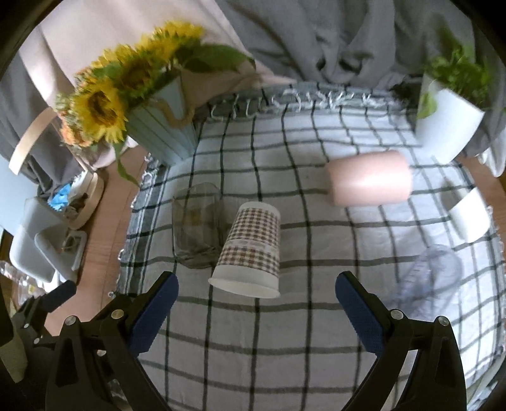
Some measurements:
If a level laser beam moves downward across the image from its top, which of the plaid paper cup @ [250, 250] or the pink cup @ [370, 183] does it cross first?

the pink cup

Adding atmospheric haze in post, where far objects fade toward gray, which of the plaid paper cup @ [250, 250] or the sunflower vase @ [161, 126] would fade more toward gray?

the sunflower vase

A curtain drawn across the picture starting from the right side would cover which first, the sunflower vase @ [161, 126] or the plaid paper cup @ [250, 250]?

the plaid paper cup

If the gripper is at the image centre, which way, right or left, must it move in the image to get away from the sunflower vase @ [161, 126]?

right

